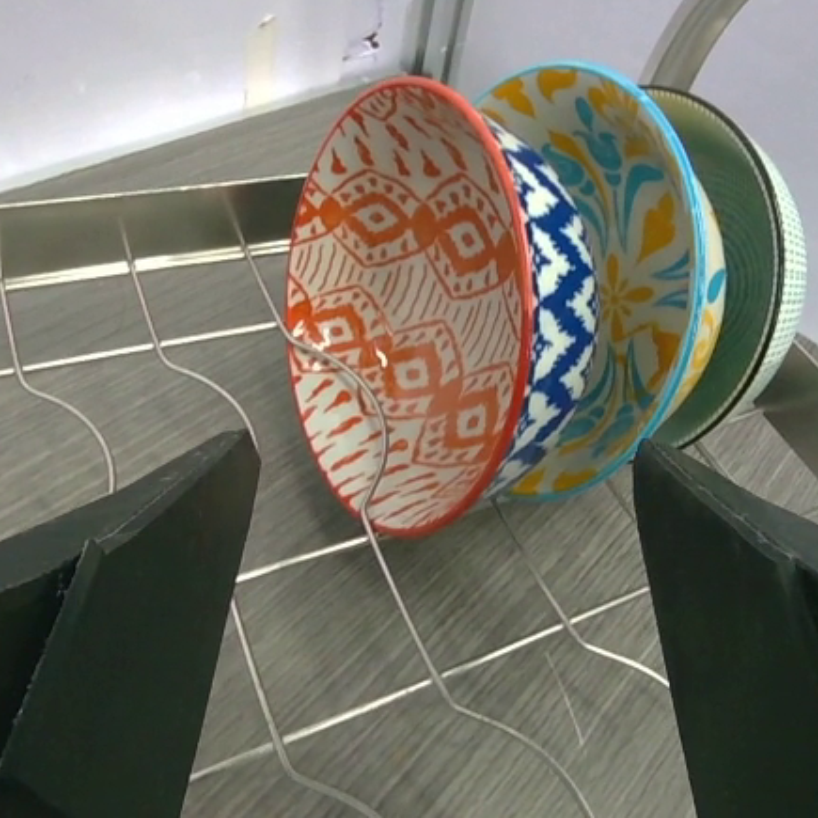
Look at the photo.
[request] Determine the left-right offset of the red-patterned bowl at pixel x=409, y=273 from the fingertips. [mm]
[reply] Left by 13 millimeters.
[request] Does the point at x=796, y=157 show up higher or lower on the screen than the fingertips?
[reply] Higher.
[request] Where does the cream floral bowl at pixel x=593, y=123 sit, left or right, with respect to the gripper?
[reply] Right.
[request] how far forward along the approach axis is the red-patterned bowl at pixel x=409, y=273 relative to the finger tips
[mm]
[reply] 95 millimeters.
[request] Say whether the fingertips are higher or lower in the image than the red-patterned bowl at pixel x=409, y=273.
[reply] Lower.
